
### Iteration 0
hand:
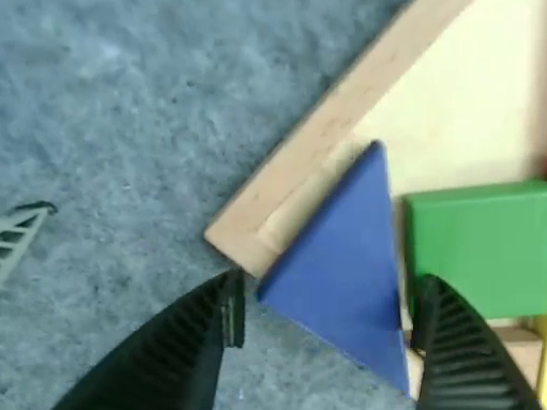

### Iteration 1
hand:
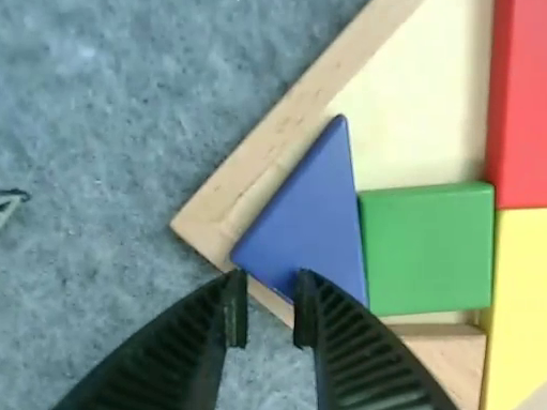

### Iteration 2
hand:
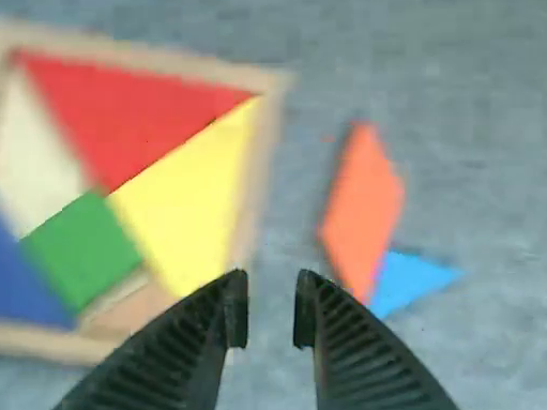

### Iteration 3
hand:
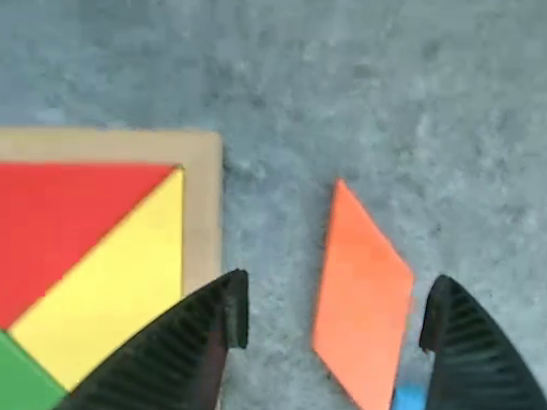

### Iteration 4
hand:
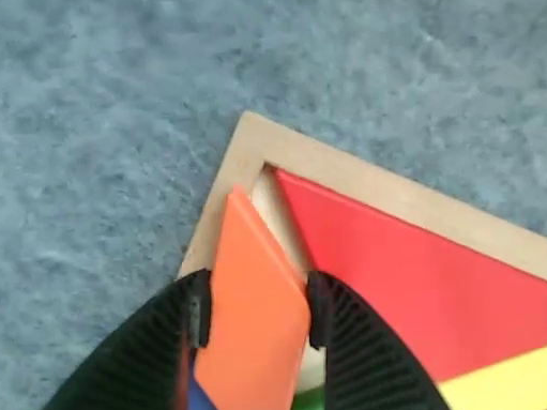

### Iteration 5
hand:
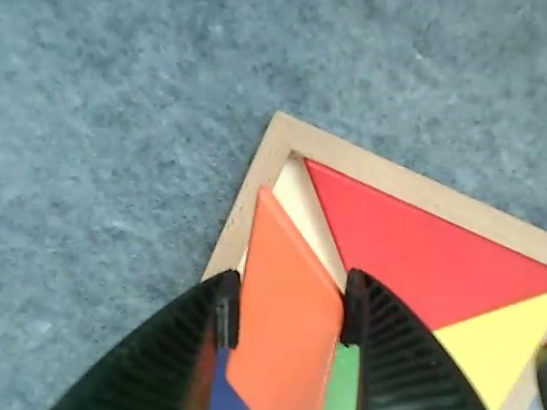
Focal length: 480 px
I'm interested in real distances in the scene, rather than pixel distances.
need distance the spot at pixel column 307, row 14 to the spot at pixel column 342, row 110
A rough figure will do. 3 cm
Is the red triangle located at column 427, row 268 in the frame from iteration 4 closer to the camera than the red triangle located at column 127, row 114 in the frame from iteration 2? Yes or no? Yes
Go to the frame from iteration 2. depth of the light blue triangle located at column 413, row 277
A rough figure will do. 20 cm
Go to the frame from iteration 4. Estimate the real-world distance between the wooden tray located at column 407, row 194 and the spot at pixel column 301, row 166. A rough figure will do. 3 cm
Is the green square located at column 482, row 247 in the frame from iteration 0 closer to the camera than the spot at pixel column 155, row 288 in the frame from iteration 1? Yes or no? Yes
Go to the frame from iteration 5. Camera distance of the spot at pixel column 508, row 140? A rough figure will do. 16 cm
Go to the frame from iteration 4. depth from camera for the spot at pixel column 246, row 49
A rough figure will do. 12 cm
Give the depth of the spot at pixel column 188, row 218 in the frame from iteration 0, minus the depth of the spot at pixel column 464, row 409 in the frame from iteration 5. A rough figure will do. 5 cm
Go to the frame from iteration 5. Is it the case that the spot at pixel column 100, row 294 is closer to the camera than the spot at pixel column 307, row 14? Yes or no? No
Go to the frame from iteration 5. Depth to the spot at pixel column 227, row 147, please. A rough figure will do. 16 cm
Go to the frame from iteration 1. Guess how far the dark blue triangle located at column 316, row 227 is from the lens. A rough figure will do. 13 cm
